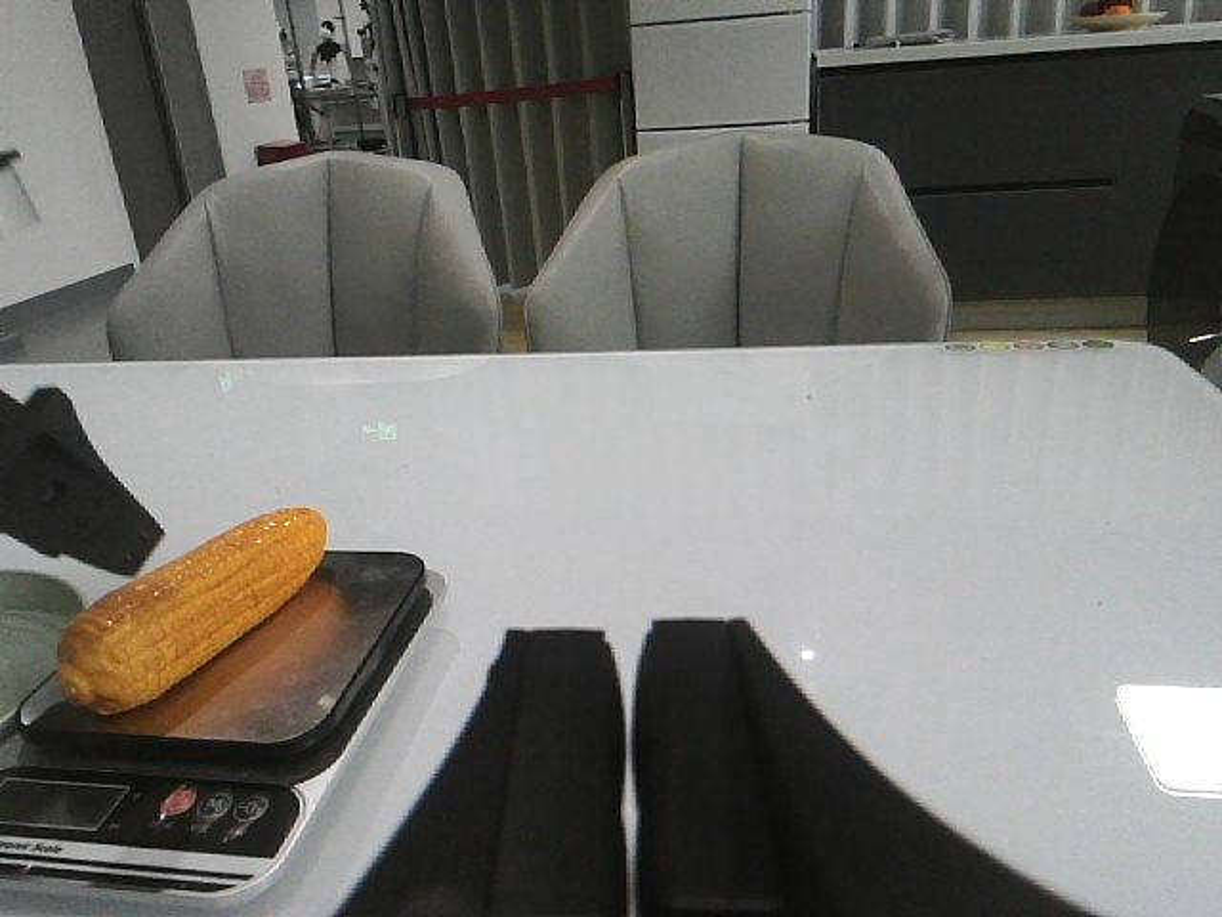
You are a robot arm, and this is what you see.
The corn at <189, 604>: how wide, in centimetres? 4.5 cm.
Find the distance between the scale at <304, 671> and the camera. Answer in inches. 15.5 in.
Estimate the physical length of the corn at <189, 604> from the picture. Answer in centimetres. 13.3 cm.
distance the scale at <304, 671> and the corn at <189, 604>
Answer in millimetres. 54 mm.
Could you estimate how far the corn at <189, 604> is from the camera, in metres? 0.392 m.
